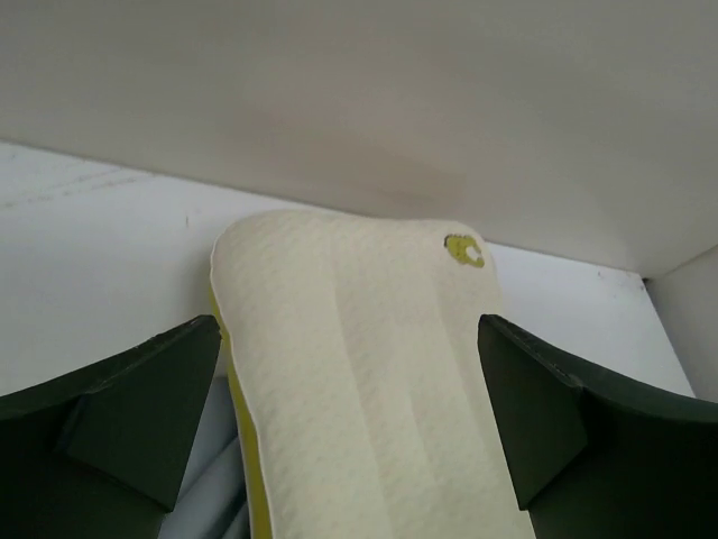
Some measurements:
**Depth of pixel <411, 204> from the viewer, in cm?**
64.0 cm.

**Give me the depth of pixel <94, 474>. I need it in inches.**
3.3 in.

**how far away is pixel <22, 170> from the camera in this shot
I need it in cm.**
46.0 cm.

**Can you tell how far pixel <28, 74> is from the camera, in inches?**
17.1 in.

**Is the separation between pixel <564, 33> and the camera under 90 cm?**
Yes.

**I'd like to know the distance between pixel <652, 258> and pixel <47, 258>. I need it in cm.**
91.3 cm.

